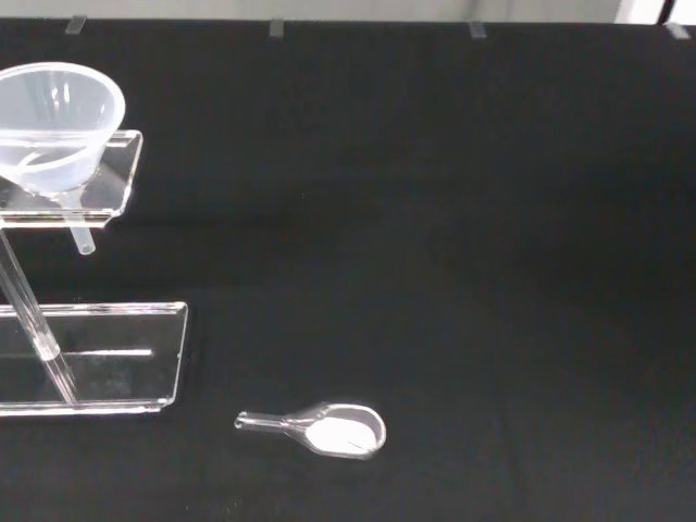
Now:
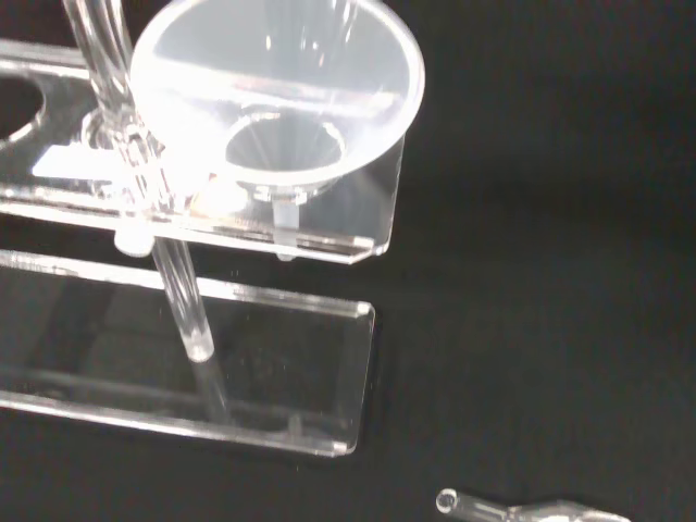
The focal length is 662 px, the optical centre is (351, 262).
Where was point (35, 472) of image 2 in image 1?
out of view
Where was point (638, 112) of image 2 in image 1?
[388, 146]
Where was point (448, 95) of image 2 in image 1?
[244, 151]
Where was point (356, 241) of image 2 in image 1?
[103, 210]
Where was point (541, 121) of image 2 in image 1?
[315, 160]
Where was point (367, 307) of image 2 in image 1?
[181, 304]
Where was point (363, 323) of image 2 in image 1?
[179, 316]
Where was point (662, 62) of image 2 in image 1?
[406, 109]
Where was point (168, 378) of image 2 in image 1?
[23, 377]
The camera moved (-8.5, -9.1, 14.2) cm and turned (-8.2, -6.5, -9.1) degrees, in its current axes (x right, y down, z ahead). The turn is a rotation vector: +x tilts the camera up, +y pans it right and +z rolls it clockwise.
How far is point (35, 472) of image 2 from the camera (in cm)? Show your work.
Match in image 1: out of view, so can't triangulate
Depth ≈ 35.4 cm
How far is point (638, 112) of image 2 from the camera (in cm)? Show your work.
Match in image 1: (388, 146)
Lens distortion: small
Without the rotation = (388, 146) rotated by (8.2, 6.5, 9.1) degrees = (493, 57)
Disparity in x = 493 − 638 = -145 px
Pixels from centre = 493 − 351 = 142 px
Depth = (focal length × move right − pixels from centre × move ahead) ÷ disparity = (662 × (-8.5) − 142 × 14.2) ÷ (-145) = (-5627 − 2016.4) ÷ (-145) = -7643.4 ÷ (-145) = 52.7 cm
